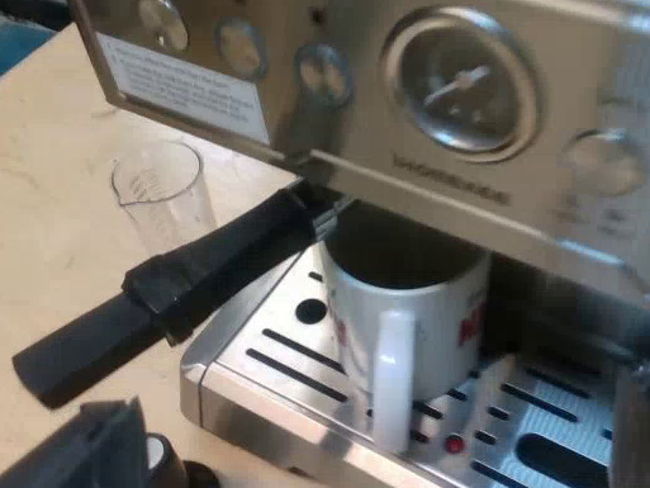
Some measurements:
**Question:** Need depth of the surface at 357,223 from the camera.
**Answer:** 361 millimeters

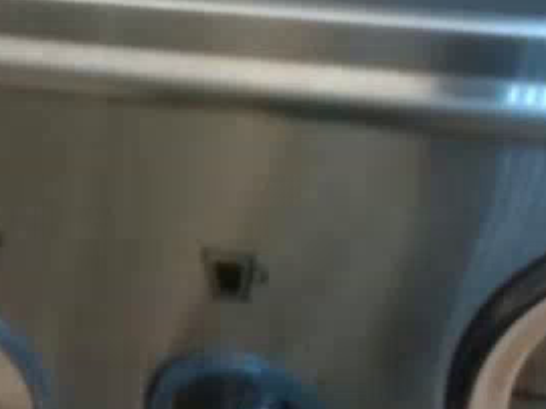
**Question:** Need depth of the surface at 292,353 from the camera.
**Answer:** 119 millimeters

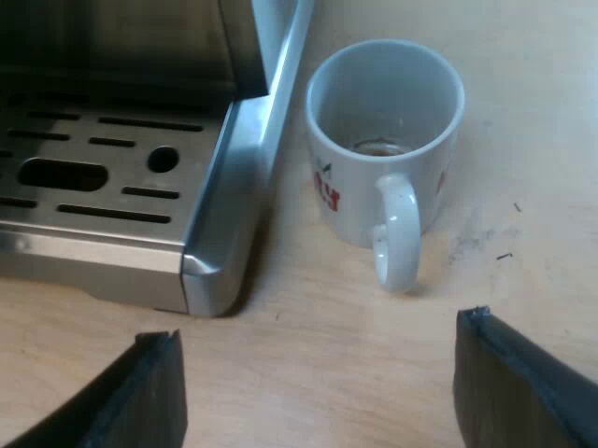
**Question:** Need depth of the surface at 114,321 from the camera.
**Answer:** 349 millimeters

